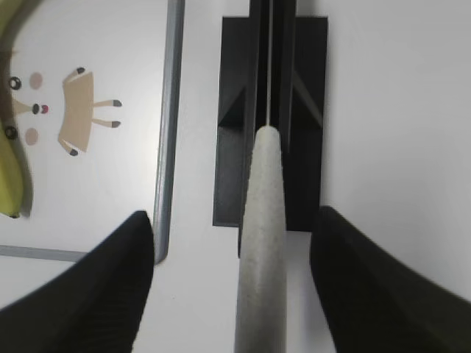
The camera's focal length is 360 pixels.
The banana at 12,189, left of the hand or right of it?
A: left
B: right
A: left
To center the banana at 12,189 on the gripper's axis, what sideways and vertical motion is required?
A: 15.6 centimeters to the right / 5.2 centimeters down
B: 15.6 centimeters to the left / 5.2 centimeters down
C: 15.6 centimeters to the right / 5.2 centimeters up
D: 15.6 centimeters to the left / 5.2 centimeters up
B: 15.6 centimeters to the left / 5.2 centimeters down
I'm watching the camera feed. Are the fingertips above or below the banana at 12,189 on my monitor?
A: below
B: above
A: below
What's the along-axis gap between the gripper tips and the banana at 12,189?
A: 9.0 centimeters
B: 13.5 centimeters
B: 13.5 centimeters
